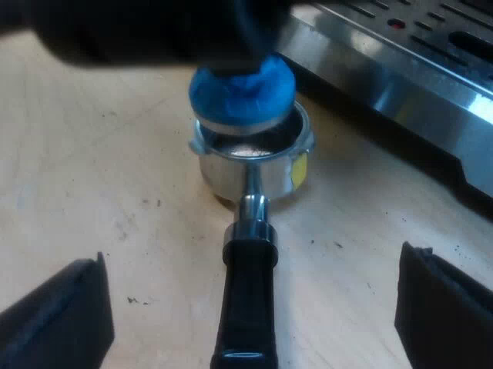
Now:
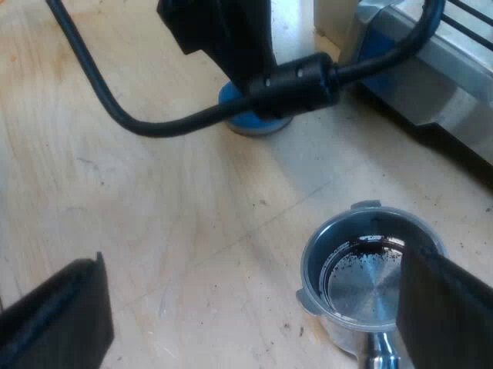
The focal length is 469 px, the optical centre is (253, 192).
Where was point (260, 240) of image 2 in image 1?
[113, 142]
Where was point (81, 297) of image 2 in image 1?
on the gripper
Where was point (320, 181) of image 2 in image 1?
[164, 95]
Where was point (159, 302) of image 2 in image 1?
[16, 198]
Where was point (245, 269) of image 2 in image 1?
[101, 165]
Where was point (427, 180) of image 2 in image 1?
hidden
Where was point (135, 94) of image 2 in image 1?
out of view
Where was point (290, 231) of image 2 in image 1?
[141, 133]
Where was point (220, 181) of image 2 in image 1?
[68, 100]
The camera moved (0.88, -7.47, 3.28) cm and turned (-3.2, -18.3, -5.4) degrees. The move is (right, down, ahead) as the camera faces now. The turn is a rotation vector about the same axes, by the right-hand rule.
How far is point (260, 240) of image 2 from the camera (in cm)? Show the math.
Match in image 1: (113, 142)
Lens distortion: small
With the camera's turn undone = (113, 142) rotated by (3.2, 18.3, 5.4) degrees = (272, 112)
Parallax in y = 112 - 240 = -128 px
Pixels from centre = 112 - 192 = -80 px
Depth = (focal length * move down - pixels from centre * move ahead) / parallax = (469 * (-7.47) - (-80) * 3.28) / (-128) = (-3503.43 - (-262.4)) / (-128) = -3241.03 / (-128) = 25.3 cm
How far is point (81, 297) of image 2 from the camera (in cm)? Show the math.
Match in image 1: it moves with the camera, so can't triangulate
Estimated depth ≈ 8.8 cm
